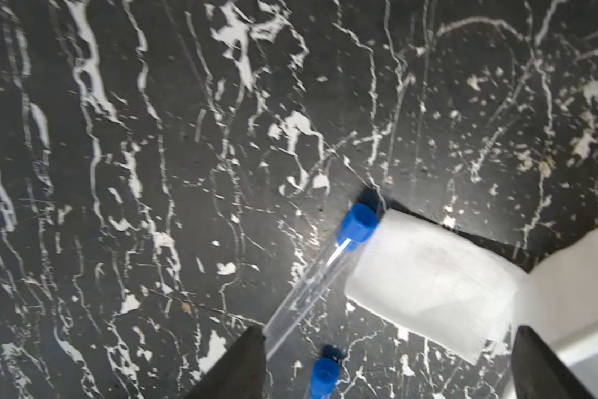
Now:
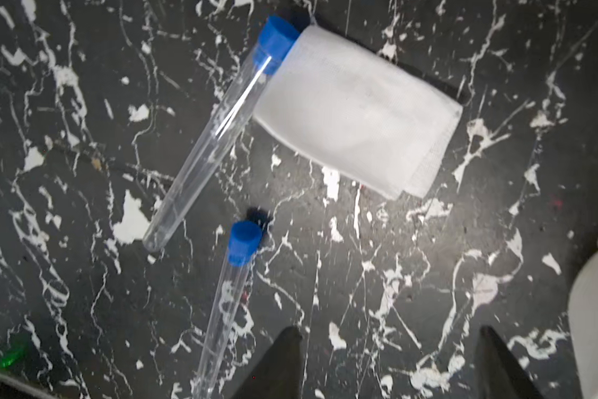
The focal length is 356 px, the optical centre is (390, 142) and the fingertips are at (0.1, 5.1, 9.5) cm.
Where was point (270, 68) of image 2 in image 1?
[350, 244]
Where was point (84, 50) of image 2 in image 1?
[181, 220]
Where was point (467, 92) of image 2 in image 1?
[522, 254]
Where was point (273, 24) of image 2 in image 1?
[355, 212]
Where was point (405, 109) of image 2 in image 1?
[475, 275]
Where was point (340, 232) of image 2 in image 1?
[411, 368]
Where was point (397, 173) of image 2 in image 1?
[471, 330]
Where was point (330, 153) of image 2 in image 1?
[409, 315]
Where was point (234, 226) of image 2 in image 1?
[313, 365]
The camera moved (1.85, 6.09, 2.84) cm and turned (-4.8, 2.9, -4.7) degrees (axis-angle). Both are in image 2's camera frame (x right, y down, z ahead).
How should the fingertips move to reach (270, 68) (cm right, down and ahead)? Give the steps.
In image 1: (350, 244)
Lens distortion: small, but non-square pixels can throw off triangulation
Estimated depth: about 15.5 cm
Right of the camera: about -5.2 cm
Down from the camera: about -3.0 cm
From the fingertips = (right, down, depth) - fingertips = (-5.2, -3.0, 15.5) - (0.1, 5.1, 9.5) = (-5.3, -8.1, 6.0) cm
If I closed now, would that point be between the fingertips? no
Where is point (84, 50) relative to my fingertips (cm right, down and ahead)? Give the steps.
In image 1: (181, 220)
Lens distortion: small, but non-square pixels can throw off triangulation
Estimated depth: about 18.7 cm
Right of the camera: about -16.1 cm
Down from the camera: about -4.5 cm
From the fingertips = (right, down, depth) - fingertips = (-16.1, -4.5, 18.7) - (0.1, 5.1, 9.5) = (-16.2, -9.6, 9.2) cm
If I closed now, would that point be between the fingertips? no
